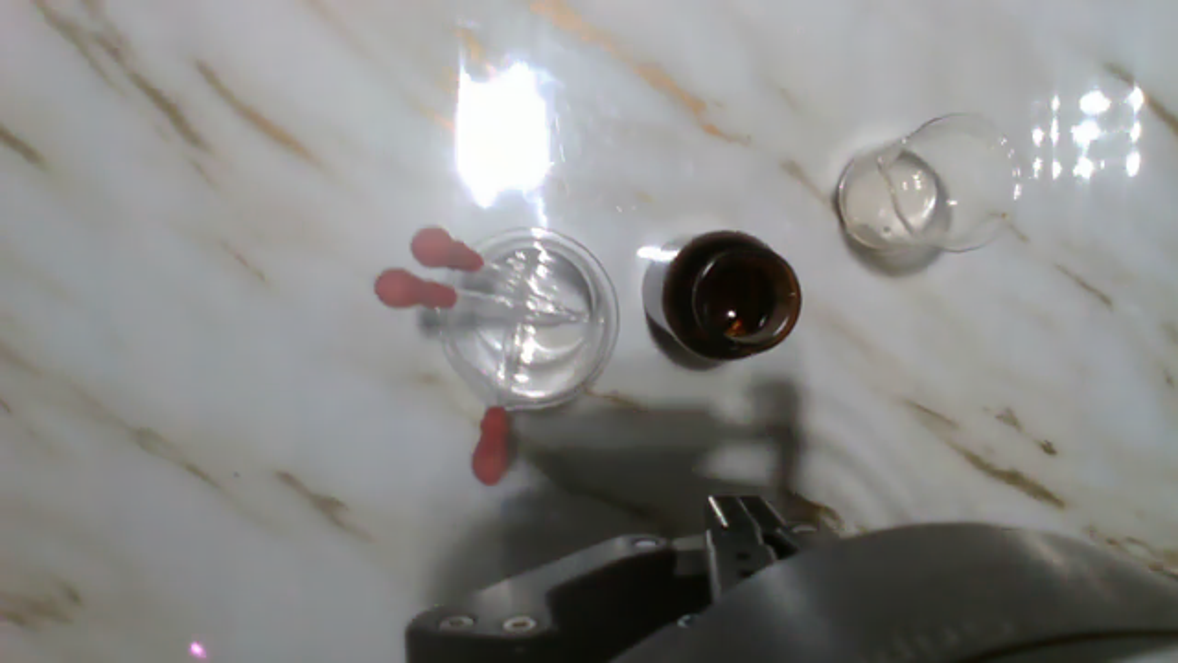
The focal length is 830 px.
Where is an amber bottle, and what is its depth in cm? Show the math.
Location: (731, 293)
Endpoints: (703, 234), (740, 358)
Size in the image = √((740 - 703)² + (358 - 234)²) = 129 px
Physical size ≈ 5.4 cm
Distance = focal length × physical size / size in the image = 830 × 5.4 / 129 = 34.7 cm
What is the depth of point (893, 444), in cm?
44.1
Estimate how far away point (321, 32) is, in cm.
39.6
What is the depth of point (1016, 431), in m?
0.447
